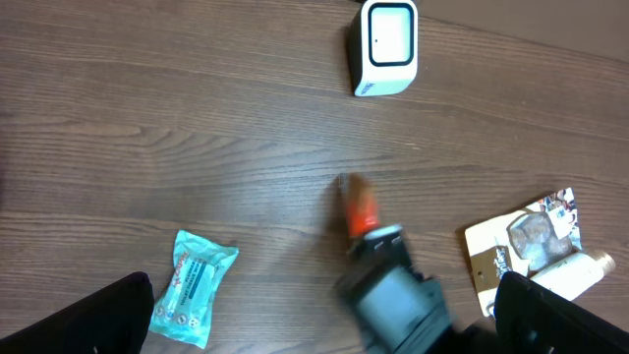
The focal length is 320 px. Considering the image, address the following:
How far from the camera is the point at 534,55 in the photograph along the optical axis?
2.005 feet

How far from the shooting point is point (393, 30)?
0.451m

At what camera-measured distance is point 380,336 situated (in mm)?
237

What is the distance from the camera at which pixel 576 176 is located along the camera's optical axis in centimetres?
60.6

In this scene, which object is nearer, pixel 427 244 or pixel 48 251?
pixel 48 251

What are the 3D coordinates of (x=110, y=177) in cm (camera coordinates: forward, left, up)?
(41.8, 27.2, 0.1)

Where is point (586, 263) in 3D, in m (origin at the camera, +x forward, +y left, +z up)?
(0.509, -0.434, -0.137)

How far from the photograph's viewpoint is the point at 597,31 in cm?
65.7

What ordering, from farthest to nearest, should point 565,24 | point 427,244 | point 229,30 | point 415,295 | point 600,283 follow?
point 565,24
point 600,283
point 427,244
point 229,30
point 415,295

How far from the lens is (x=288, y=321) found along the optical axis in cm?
45.3

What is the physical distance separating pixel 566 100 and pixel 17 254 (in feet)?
3.018

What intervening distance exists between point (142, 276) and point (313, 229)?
1.266 feet

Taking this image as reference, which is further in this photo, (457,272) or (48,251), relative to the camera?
(457,272)

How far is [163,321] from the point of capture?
0.398 meters

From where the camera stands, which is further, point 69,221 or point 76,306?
point 69,221

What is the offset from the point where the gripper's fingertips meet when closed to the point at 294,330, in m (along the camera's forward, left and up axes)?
(0.358, 0.031, -0.184)

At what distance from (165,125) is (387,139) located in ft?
1.097

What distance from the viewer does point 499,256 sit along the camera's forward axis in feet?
1.682

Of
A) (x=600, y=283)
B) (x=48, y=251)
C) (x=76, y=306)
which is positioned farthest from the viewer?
(x=600, y=283)

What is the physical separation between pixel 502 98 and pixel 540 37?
0.165 m

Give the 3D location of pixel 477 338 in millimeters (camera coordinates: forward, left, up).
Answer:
(228, -116, -116)

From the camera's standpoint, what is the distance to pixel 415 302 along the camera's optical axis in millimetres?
233

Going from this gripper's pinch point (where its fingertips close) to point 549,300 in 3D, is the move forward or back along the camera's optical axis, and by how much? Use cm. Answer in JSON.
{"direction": "back", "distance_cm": 3.0}

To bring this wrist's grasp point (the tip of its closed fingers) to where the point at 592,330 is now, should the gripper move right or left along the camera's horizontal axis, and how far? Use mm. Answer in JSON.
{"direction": "right", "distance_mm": 49}

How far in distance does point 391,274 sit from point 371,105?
1.119 feet

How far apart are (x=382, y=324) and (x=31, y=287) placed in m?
0.425

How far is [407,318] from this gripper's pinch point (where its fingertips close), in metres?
0.166
